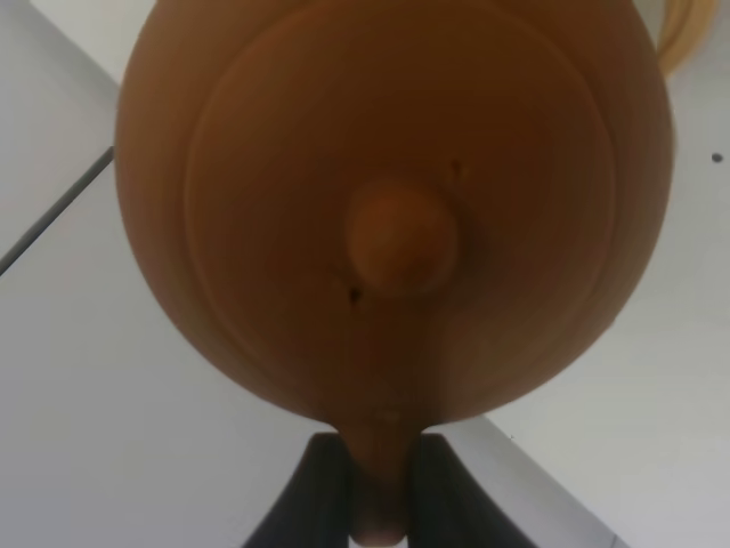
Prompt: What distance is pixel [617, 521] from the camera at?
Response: About 0.375 meters

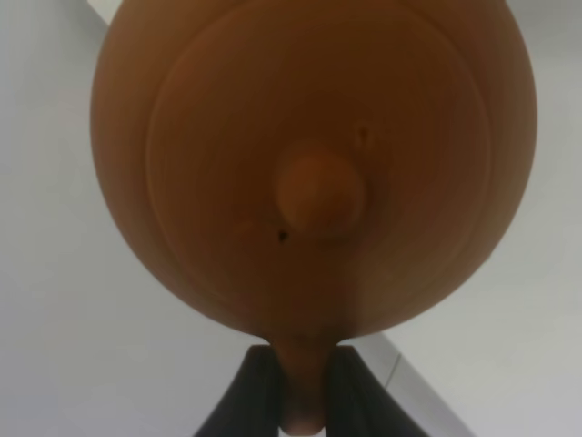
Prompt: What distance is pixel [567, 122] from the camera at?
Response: About 0.200 meters

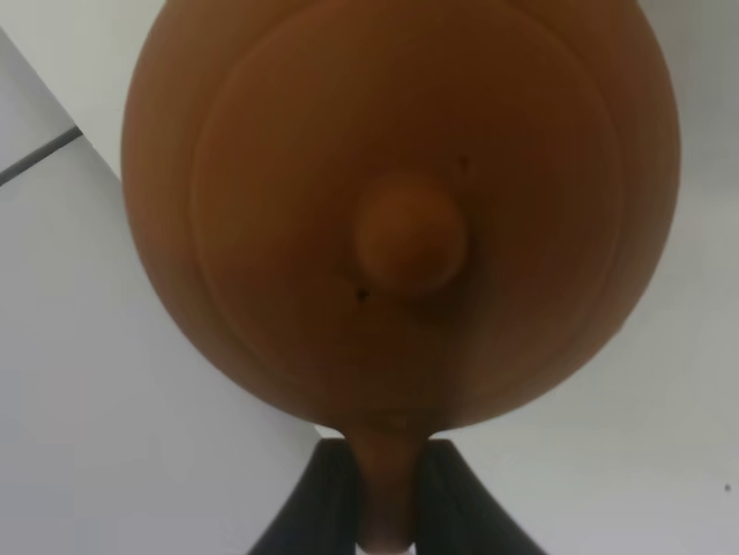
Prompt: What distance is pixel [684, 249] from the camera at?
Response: About 0.212 meters

